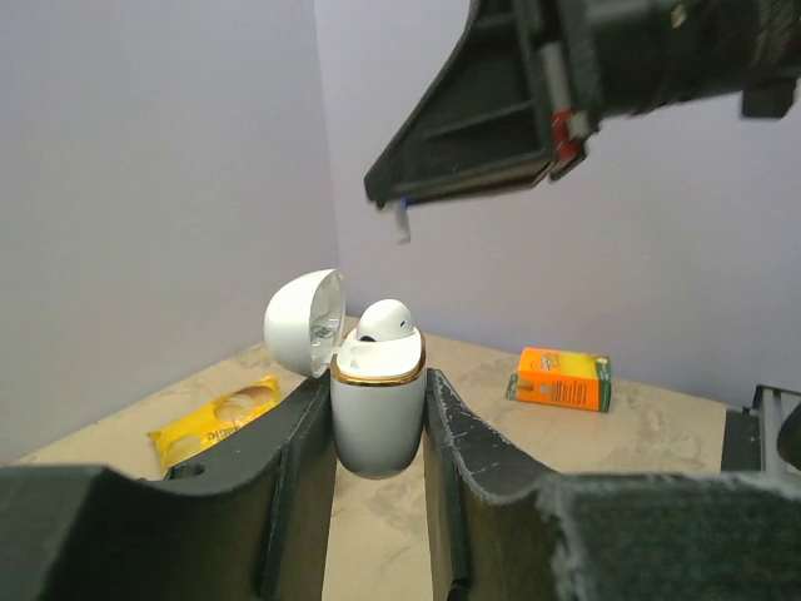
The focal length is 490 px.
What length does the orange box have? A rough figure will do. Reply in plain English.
Maybe 12 cm.
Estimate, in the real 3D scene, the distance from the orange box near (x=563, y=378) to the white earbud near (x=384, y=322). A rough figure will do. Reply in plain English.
Just about 54 cm.
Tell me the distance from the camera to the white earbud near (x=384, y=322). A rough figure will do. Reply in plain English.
Looks like 13 cm.
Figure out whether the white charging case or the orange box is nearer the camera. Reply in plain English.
Going with the white charging case.
